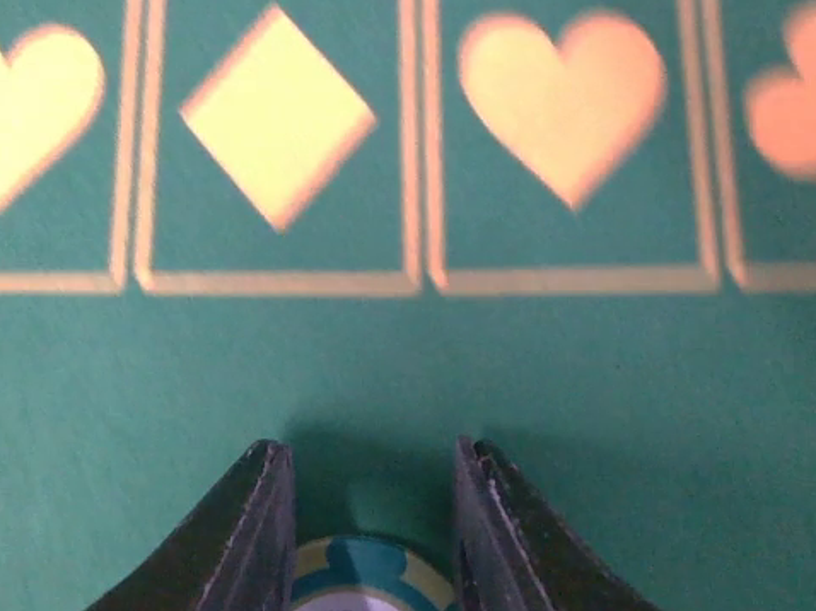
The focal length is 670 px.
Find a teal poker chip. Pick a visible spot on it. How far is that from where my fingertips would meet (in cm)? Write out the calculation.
Where the fingertips would meet: pixel (374, 482), depth ≈ 9.5 cm
Teal poker chip: pixel (364, 596), depth ≈ 8.7 cm
Forward = object depth − fingertip depth = 8.7 − 9.5 = -0.8 cm
Right of the fingertips ≈ -0.1 cm
Down from the fingertips ≈ 1.2 cm
Straight-line distance = √(forward² + right² + down²) = √((-0.8)² + (-0.1)² + 1.2²) = 1.4 cm
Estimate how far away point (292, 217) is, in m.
0.102
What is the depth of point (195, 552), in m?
0.062
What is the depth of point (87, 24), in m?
0.108
